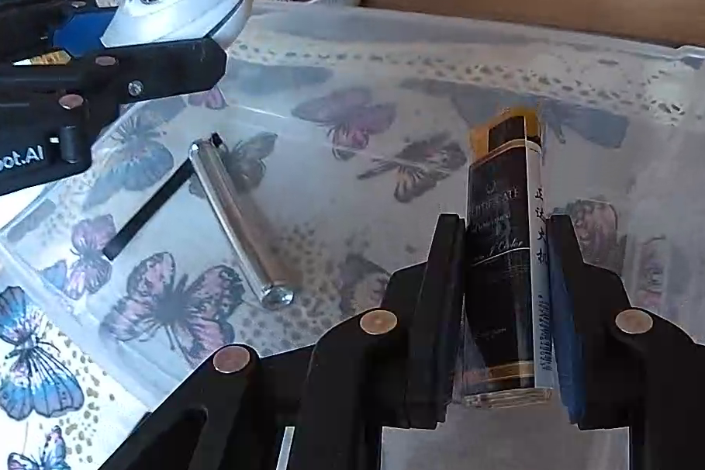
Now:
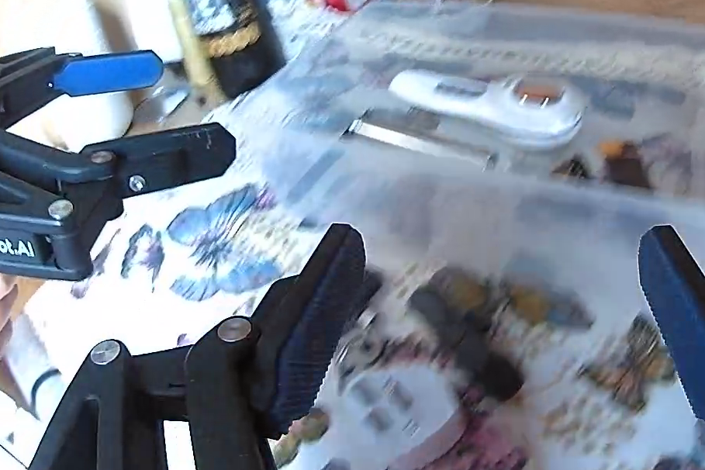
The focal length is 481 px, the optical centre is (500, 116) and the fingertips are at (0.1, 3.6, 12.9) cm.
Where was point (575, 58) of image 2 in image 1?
[469, 63]
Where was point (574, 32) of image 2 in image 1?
[468, 38]
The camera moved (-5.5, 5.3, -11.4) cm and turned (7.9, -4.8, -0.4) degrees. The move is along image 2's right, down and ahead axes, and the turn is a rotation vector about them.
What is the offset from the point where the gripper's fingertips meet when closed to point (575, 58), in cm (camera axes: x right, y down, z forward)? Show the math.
Match in image 1: (469, 63)
Lens distortion: small
Corrected for the turn = (469, 63) rotated by (-7.9, 4.8, 0.4) degrees = (510, 130)
Parallax in y = 130 - 58 = 72 px
Pixels from centre = 130 - 116 = 14 px
Depth = (focal length * move down - pixels from centre * move ahead) / parallax = (481 * 5.3 - 14 * (-11.4)) / 72 = (2549.3 - (-159.6)) / 72 = 2708.9 / 72 = 37.6 cm
Right of the camera = (x - centre x) * depth / focal length = (575 - 500) * 37.6 / 481 = 5.9 cm
Down from the camera = (y - centre y) * depth / focal length = (58 - 116) * 37.6 / 481 = -4.5 cm
From the fingertips = (right, down, depth) - fingertips = (5.9, -4.5, 37.6) - (0.1, 3.6, 12.9) = (5.8, -8.1, 24.7) cm
If I closed now, would that point be between the fingertips? no
